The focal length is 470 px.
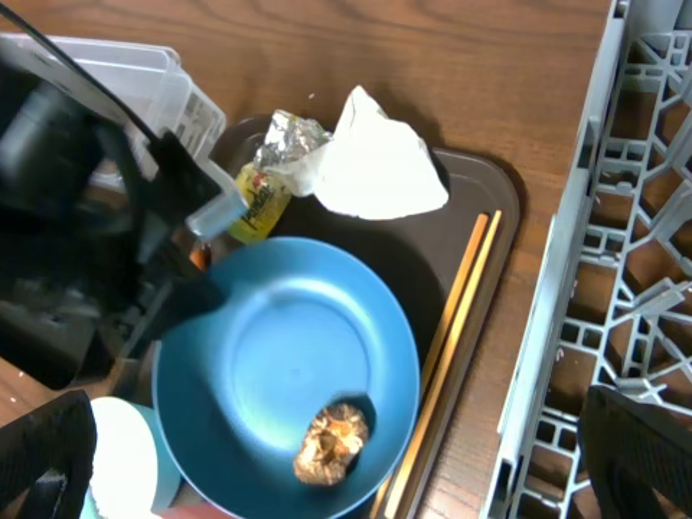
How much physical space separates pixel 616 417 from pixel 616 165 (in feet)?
0.984

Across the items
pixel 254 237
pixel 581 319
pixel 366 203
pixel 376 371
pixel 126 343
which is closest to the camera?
pixel 126 343

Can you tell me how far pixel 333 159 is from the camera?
397 millimetres

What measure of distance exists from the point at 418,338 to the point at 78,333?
363 mm

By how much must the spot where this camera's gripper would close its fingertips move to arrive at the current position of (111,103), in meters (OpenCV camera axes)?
(-0.123, -0.117, 0.150)

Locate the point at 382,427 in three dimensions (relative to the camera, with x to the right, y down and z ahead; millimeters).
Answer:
(27, 122, 340)

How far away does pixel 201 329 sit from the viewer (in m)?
0.390

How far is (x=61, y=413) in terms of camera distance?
3.13 inches

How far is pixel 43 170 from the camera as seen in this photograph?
0.709 feet

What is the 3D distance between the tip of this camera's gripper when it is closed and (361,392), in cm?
27.6

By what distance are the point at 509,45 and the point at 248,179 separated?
0.257 metres

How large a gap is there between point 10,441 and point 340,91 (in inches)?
16.87

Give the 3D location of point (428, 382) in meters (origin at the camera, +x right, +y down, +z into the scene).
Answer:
(0.062, 0.092, 0.350)

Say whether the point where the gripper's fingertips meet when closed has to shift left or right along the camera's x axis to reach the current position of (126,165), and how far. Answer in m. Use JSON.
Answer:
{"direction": "left", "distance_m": 0.115}

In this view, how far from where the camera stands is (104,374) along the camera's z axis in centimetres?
46.3

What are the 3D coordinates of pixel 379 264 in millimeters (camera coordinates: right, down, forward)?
(28, 4, 389)

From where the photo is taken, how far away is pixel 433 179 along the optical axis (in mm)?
371

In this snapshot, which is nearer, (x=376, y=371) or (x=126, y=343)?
(x=126, y=343)

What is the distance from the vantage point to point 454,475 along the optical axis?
33.0 centimetres

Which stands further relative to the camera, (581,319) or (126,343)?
(581,319)

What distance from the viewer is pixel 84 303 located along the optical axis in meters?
0.271

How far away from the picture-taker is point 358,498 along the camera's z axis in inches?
12.26

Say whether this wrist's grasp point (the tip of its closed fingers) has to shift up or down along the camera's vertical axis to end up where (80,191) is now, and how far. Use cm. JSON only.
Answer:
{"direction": "up", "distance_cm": 6.9}

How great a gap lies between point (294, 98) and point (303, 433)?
1.033ft

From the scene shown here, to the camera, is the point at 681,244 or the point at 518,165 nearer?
the point at 681,244

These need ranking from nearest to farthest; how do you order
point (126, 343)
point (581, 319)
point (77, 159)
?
point (77, 159) < point (126, 343) < point (581, 319)

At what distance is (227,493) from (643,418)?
32.9 centimetres
